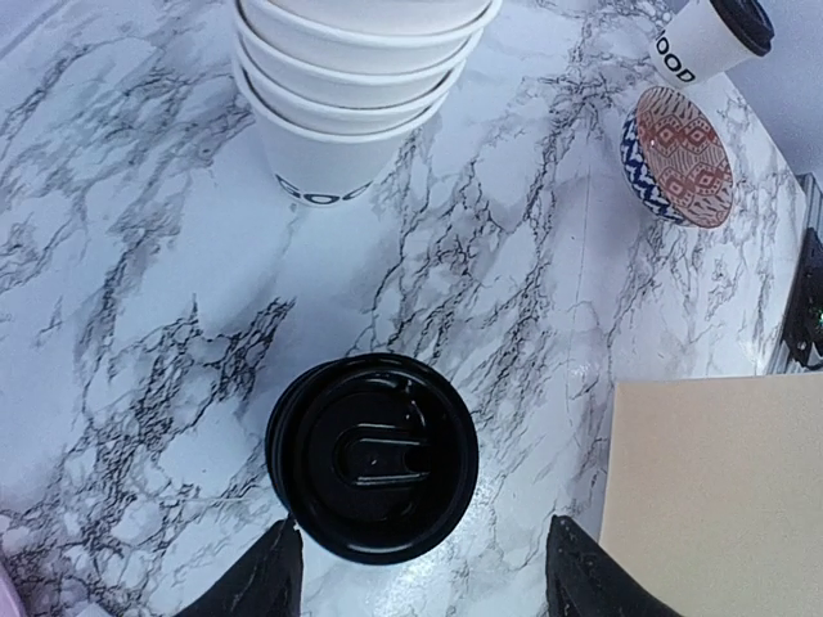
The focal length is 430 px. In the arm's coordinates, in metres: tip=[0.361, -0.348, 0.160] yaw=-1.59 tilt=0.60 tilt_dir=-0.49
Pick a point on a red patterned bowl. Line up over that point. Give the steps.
Red patterned bowl: pixel (675, 161)
Spot straight below the gripper: (361, 461)
Gap right in the picture ≈ 0.276 m
Gap up in the picture ≈ 0.207 m
Picture right, in the arm's axes = (cos(yaw), sin(yaw)) = (cos(-1.59), sin(-1.59)) = (-0.019, -1.000)
Picture up, in the arm's axes = (-sin(yaw), cos(yaw)) = (1.000, -0.019)
Move = gap right * picture right + gap up * picture up = 0.276 * (-0.019, -1.000) + 0.207 * (1.000, -0.019) = (0.202, -0.280) m
Goal = tip + move = (0.361, -0.348) + (0.202, -0.280) = (0.563, -0.628) m
Length of the move = sqrt(0.202^2 + (-0.280)^2) = 0.345 m
Lined up before moving (within 0.02 m)? 0.345 >= 0.02, so no
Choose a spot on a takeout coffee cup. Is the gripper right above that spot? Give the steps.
Takeout coffee cup: pixel (713, 35)
Spot straight below the gripper: (361, 461)
Gap right in the picture ≈ 0.299 m
Gap up in the picture ≈ 0.318 m
Picture right, in the arm's axes = (cos(yaw), sin(yaw)) = (cos(-1.59), sin(-1.59)) = (-0.019, -1.000)
Picture up, in the arm's axes = (-sin(yaw), cos(yaw)) = (1.000, -0.019)
Move = gap right * picture right + gap up * picture up = 0.299 * (-0.019, -1.000) + 0.318 * (1.000, -0.019) = (0.312, -0.305) m
Goal = tip + move = (0.361, -0.348) + (0.312, -0.305) = (0.673, -0.653) m
Length of the move = sqrt(0.312^2 + (-0.305)^2) = 0.436 m
Lined up (within 0.02 m)? 0.436 >= 0.02, so no
